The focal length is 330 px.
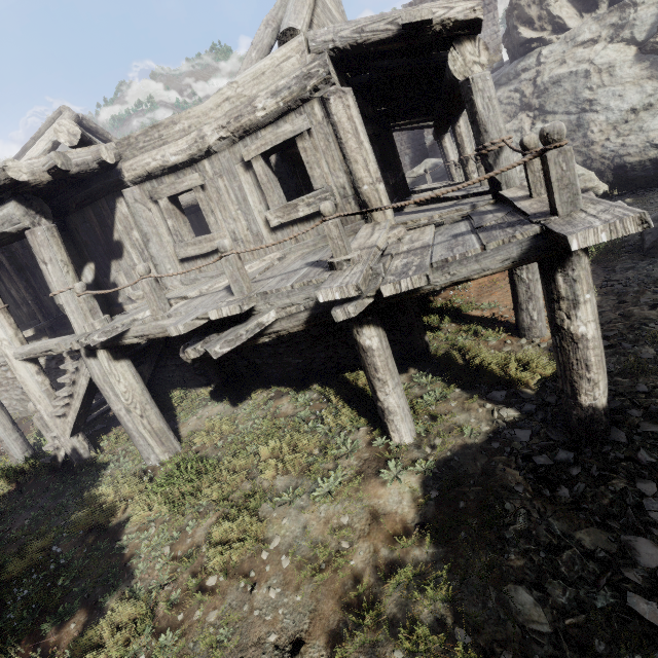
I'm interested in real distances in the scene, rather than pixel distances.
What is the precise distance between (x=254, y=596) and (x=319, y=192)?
5.74m

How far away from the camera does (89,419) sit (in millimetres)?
8047

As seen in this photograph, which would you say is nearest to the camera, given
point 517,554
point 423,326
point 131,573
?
point 517,554

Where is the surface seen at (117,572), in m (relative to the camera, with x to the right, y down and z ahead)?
(-2.82, 3.25, 4.39)

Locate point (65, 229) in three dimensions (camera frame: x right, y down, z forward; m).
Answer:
(-6.18, -2.32, 7.71)

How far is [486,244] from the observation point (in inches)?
129

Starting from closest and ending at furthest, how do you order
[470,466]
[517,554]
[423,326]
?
[517,554], [470,466], [423,326]

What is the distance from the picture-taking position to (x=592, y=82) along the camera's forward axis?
36.3 ft

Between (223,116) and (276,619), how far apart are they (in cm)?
718

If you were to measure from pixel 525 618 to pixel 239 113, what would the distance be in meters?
7.38

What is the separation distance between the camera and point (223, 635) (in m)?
3.27

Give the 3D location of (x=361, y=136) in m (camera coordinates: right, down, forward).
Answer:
(0.52, -3.09, 5.28)

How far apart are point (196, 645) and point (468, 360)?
5246mm

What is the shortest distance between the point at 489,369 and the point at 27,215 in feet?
25.1

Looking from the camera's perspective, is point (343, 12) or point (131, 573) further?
point (343, 12)

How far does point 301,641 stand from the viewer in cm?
303

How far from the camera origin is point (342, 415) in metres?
5.63

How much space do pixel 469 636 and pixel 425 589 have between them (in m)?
0.47

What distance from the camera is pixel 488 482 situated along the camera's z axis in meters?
3.59

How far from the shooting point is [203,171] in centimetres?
636

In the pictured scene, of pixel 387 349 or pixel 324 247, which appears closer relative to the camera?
pixel 387 349

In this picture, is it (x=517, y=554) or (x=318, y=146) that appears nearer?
(x=517, y=554)

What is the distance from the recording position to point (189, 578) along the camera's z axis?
12.6 ft
